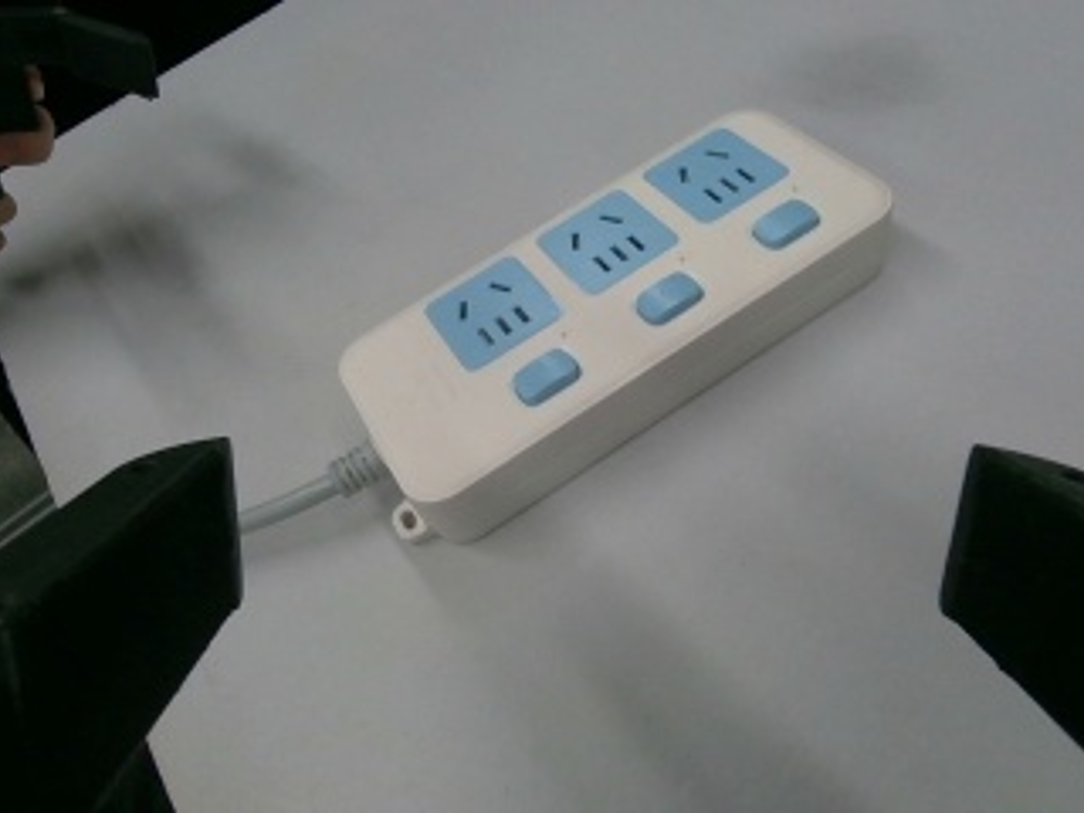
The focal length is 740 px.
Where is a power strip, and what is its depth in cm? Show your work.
Position in the image: (526, 367)
Endpoints: (383, 460), (849, 164)
Apparent size = sqrt((849 - 383)^2 + (460 - 164)^2) = 552 px
Real size ≈ 16.5 cm
Distance = focal length * real size / apparent size = 740 * 16.5 / 552 = 22.1 cm
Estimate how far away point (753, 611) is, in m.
0.18
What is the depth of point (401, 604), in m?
0.21
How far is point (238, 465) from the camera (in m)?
0.26
